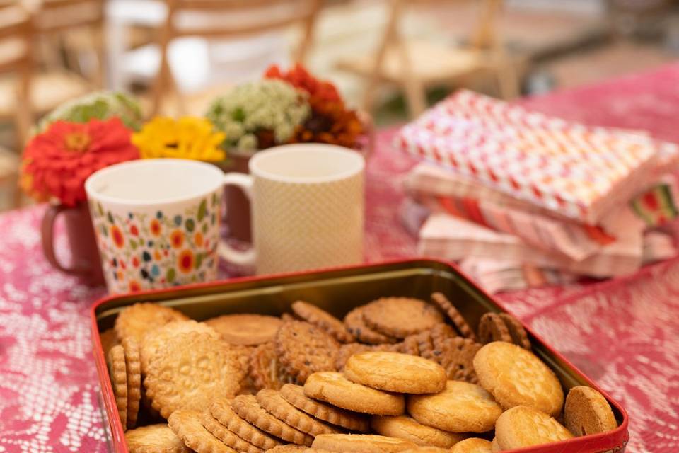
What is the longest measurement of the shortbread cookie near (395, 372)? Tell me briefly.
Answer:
I'd say 58mm.
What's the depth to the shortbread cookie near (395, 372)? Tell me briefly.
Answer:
It's 644mm away.
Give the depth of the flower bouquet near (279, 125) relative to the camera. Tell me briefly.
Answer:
Maybe 898mm.
